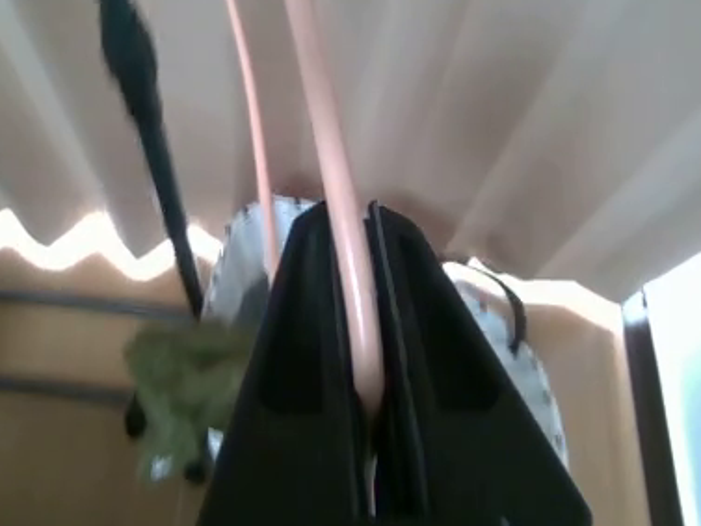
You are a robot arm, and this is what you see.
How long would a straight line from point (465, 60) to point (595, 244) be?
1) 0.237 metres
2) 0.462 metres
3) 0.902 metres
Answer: 2
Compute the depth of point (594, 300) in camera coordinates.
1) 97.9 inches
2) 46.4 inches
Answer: 2
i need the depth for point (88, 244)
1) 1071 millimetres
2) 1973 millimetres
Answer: 1
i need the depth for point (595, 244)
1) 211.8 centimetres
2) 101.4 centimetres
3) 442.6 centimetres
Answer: 2
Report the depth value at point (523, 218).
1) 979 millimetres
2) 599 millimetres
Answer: 1
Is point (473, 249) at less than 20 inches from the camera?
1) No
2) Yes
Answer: 1
